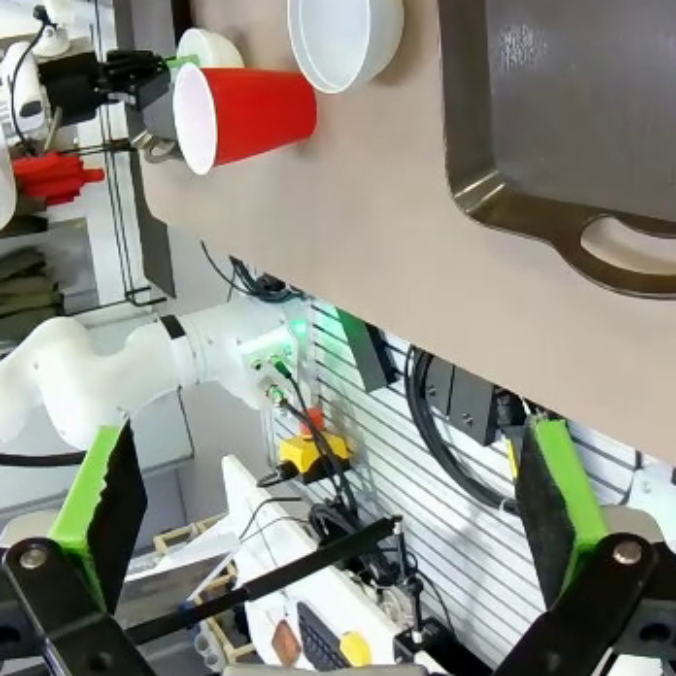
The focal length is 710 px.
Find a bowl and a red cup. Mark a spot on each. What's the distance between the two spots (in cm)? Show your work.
Bowl: at (346, 14), depth ≈ 53.8 cm
Red cup: at (236, 115), depth ≈ 57.0 cm
Gap across the image ≈ 11.8 cm
Depth gap = 57.0 - 53.8 = 3.2 cm
Distance = sqrt(gap across the image^2 + depth gap^2) = sqrt(11.8^2 + 3.2^2) = 12.2 cm
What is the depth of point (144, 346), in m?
1.01
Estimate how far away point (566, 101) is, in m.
0.37
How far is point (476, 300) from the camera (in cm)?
48.6
